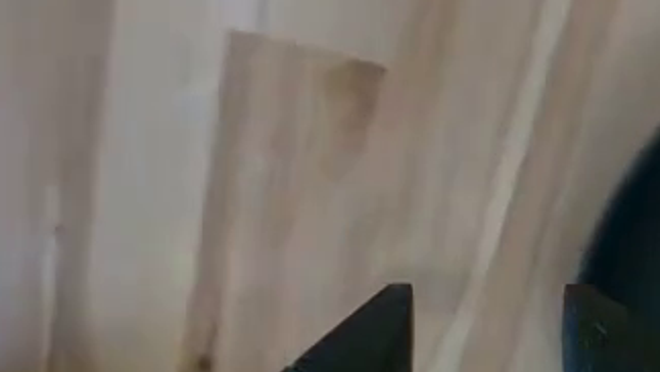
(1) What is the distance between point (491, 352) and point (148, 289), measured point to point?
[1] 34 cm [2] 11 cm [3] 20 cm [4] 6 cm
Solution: [2]
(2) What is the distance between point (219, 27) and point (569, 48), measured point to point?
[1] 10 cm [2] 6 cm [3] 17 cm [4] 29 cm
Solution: [1]
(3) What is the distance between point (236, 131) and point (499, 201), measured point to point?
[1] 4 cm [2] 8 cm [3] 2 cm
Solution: [2]
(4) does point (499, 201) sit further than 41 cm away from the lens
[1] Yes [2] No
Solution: [2]
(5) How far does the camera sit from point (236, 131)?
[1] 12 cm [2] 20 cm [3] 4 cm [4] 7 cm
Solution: [2]
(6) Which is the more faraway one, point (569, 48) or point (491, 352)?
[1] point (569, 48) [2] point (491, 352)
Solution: [2]
